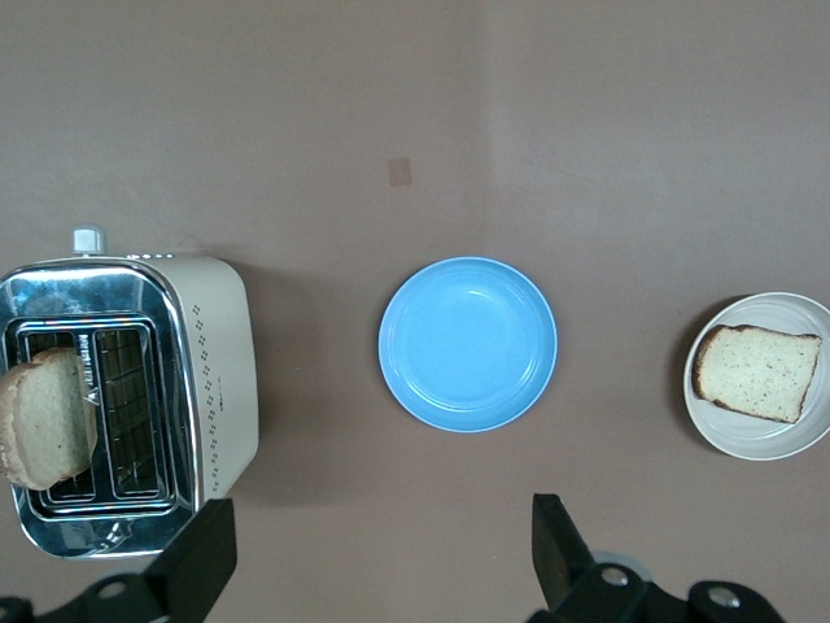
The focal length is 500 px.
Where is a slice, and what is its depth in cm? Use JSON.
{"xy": [754, 370], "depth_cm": 57.3}
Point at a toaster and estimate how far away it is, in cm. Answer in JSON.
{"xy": [157, 323], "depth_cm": 38.9}
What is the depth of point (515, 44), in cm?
53.9
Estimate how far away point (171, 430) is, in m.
0.405
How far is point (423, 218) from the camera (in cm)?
56.1
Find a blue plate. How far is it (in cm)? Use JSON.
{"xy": [468, 327], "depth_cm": 57.3}
